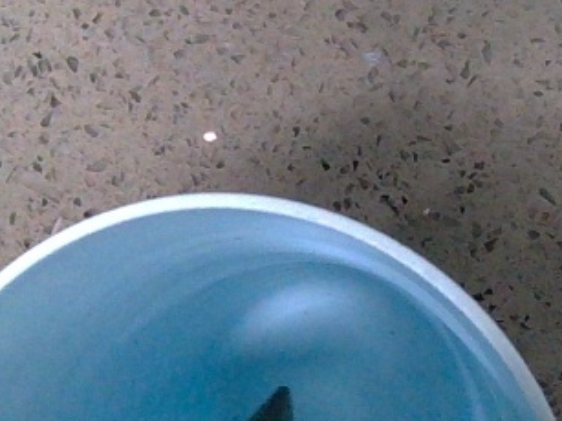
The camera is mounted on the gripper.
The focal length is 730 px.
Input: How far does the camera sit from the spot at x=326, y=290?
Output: 149 millimeters
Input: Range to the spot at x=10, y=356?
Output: 95 millimeters
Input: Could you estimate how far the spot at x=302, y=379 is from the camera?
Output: 152 millimeters
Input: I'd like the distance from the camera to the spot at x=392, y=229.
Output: 153 millimeters
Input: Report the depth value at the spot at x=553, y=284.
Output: 145 millimeters
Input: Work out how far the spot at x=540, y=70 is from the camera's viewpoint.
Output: 149 millimeters
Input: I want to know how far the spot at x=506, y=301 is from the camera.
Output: 147 millimeters
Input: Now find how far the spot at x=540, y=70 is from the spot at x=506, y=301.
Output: 49 millimeters
